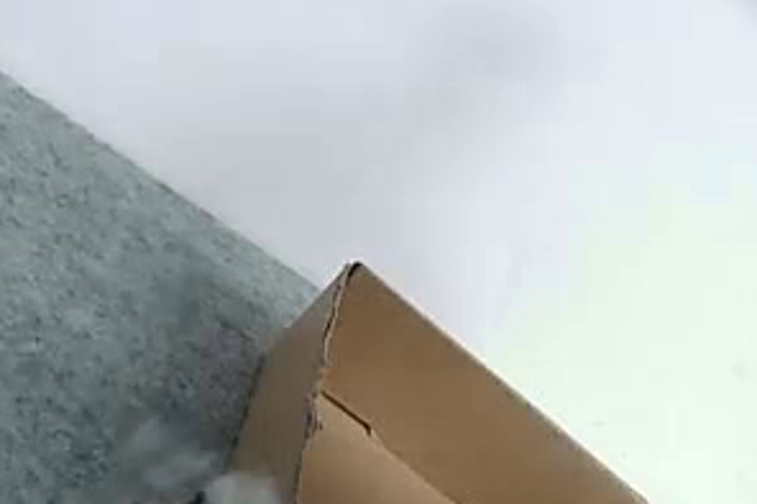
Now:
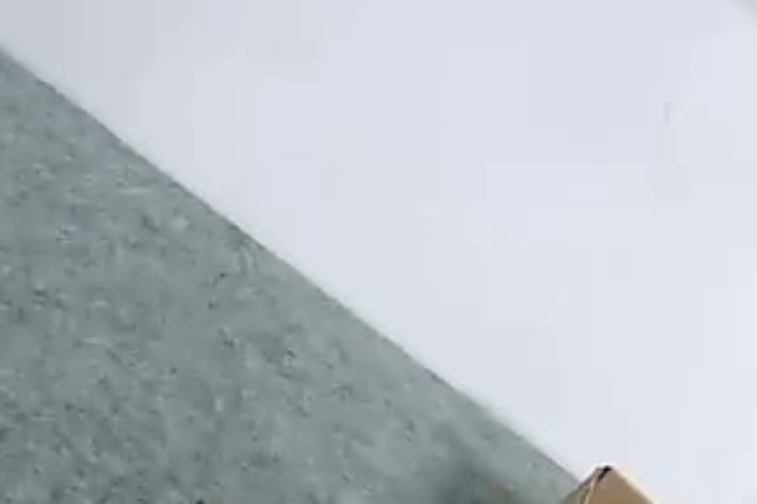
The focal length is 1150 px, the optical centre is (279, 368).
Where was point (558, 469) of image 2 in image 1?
[299, 278]
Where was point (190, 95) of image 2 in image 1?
out of view
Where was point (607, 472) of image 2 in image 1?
[357, 268]
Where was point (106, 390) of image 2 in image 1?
out of view
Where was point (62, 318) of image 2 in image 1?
out of view
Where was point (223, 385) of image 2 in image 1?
out of view
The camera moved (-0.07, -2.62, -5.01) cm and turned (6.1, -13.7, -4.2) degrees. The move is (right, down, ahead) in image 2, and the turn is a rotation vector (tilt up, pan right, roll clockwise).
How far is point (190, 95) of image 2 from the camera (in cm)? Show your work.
Same point in image 1: out of view, so can't triangulate
Depth ≈ 48.6 cm
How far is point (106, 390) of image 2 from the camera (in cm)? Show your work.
Same point in image 1: out of view, so can't triangulate
Depth ≈ 38.3 cm
